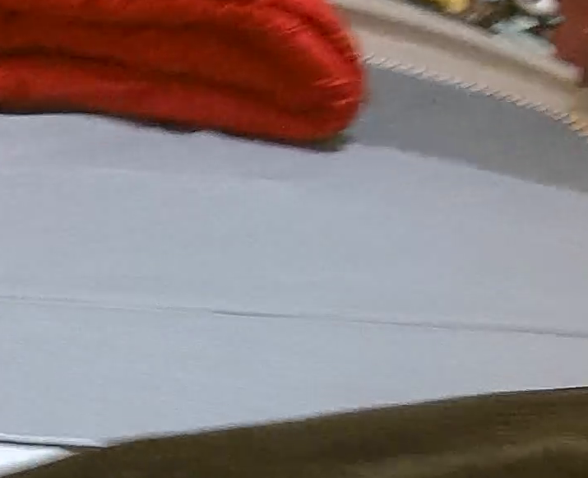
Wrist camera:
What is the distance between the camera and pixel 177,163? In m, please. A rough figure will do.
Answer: Approx. 0.62 m.
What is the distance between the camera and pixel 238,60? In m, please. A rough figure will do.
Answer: Approx. 0.67 m.
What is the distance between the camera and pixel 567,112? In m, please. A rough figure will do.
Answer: Approx. 1.49 m.
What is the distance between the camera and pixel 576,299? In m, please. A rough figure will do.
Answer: Approx. 0.61 m.
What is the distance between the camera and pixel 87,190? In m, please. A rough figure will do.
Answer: Approx. 0.53 m.
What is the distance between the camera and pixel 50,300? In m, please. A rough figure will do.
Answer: Approx. 0.39 m.
